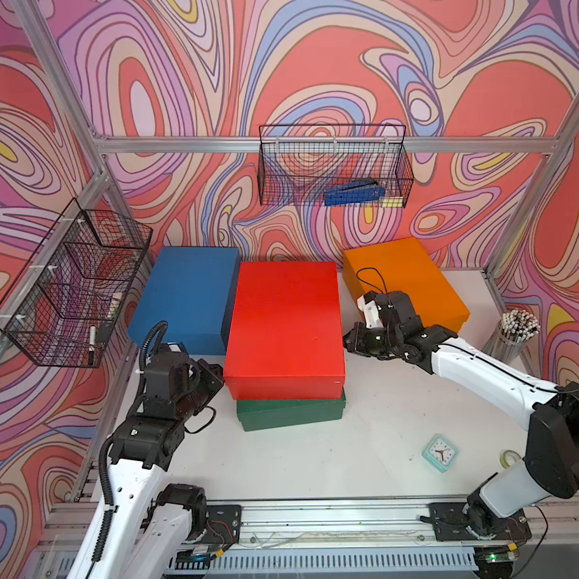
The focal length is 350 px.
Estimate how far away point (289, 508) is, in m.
0.78
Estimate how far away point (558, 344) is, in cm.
94.2
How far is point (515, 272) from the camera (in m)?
1.14
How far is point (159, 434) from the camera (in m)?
0.50
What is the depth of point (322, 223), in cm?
113.2
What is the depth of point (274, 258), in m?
1.23
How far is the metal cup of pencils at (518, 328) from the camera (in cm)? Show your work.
Real span ≈ 9.6 cm
Edge pixels: (512, 346), (525, 310)
Span in pixels = √((525 − 512)² + (346 − 310)²) = 38 px
Depth = focal length × real span / span in pixels = 350 × 9.6 / 38 = 88.4 cm
